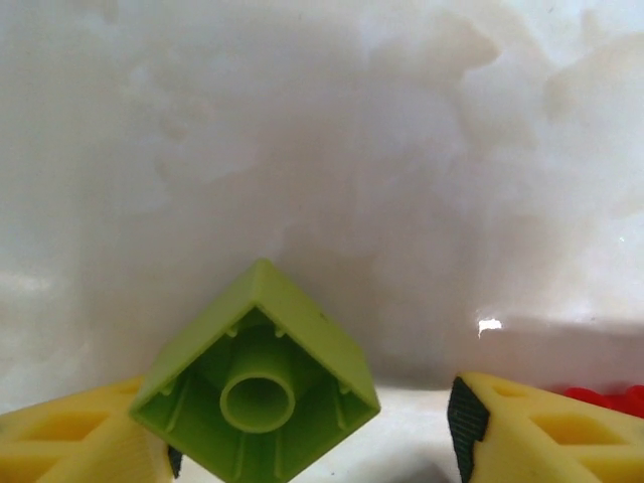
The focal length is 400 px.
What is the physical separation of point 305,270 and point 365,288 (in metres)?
0.014

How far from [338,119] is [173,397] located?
6.4 cm

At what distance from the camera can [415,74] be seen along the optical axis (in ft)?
0.245

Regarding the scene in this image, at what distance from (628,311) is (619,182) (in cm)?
3.3

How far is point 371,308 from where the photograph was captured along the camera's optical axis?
9.0cm

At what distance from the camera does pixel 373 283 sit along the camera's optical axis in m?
0.088

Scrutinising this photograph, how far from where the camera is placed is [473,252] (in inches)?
3.44

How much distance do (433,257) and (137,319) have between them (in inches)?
2.64

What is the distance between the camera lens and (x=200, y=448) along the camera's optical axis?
73 millimetres

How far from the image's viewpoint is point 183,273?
8.5 centimetres

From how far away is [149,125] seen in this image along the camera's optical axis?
75 millimetres

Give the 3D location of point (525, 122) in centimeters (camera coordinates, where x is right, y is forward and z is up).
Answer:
(4.2, 7.9, 2.5)

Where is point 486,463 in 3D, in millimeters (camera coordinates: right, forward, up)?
(33, 76, -43)

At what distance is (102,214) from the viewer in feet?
0.261

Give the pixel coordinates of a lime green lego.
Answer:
(257,383)
